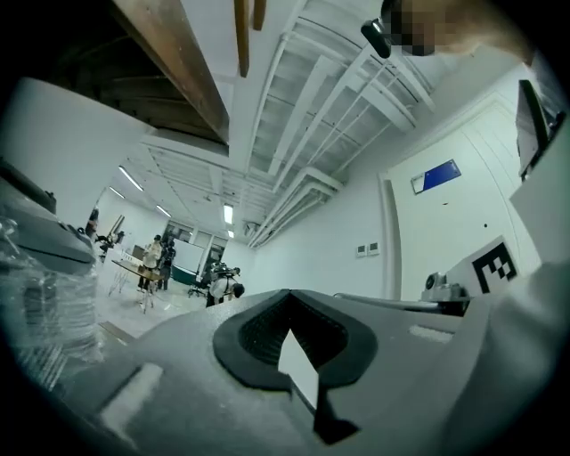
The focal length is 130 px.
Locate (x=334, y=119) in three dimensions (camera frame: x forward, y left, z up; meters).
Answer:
(1.003, -0.437, 0.955)

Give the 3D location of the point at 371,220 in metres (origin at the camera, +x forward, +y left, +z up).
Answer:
(0.907, -0.639, 0.031)

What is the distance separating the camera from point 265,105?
3.289 feet

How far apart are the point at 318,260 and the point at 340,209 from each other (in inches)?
23.15

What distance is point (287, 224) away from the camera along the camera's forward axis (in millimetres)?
2911

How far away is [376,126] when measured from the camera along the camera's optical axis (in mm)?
926

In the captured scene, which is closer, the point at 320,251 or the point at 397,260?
the point at 397,260

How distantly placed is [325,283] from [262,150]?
1650 millimetres

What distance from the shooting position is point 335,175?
137.8 cm

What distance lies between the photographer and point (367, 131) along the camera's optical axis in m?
1.00

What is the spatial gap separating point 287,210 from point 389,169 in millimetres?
1519

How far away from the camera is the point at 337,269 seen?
42.79 inches

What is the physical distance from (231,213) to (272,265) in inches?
57.89

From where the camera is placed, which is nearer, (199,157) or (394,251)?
(394,251)

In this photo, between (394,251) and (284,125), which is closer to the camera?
(394,251)

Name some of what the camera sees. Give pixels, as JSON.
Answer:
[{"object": "blue sign", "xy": [436, 177]}]

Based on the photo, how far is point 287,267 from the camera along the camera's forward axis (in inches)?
84.80

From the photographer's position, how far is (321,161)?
150.2cm
